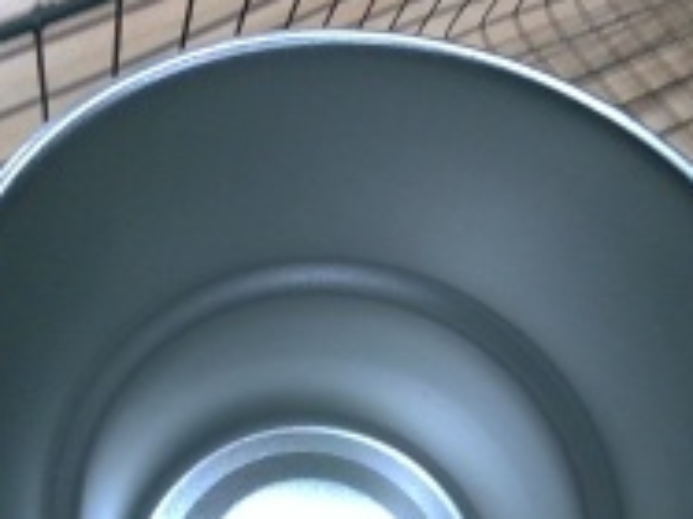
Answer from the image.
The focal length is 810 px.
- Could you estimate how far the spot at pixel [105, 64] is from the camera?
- 211 mm
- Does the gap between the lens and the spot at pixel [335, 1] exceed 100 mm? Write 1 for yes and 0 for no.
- 1
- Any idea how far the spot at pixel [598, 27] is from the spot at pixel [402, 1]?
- 63 mm
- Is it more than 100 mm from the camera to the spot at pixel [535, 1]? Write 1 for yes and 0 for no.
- 1
